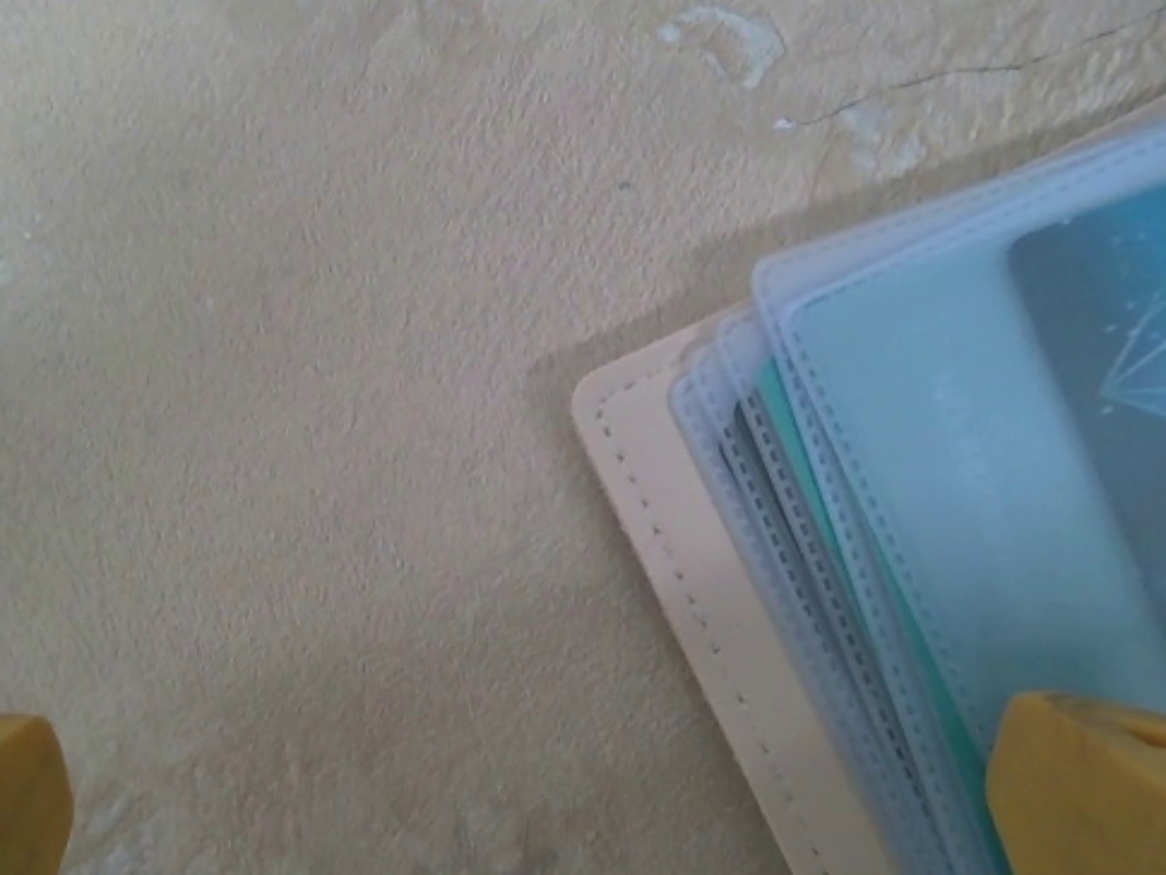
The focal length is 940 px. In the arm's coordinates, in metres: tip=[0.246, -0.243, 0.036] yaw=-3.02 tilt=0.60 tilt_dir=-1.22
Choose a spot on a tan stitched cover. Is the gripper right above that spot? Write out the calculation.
Tan stitched cover: at (715, 638)
Spot straight below the gripper: (546, 704)
Error right in the picture ≈ 0.021 m
Error up in the picture ≈ 0.008 m
Picture right, in the arm's axes = (cos(yaw), sin(yaw)) = (cos(-3.02), sin(-3.02)) = (-0.993, -0.121)
Picture up, in the arm's axes = (-sin(yaw), cos(yaw)) = (0.121, -0.993)
Move = error right × picture right + error up × picture up = 0.021 × (-0.993, -0.121) + 0.008 × (0.121, -0.993) = (-0.020, -0.010) m
New position = tip + move = (0.246, -0.243) + (-0.020, -0.010) = (0.226, -0.253) m
Distance to move = √((-0.020)² + (-0.010)²) = 0.022 m
Lined up (within 0.02 m)? 0.022 ≥ 0.02, so no
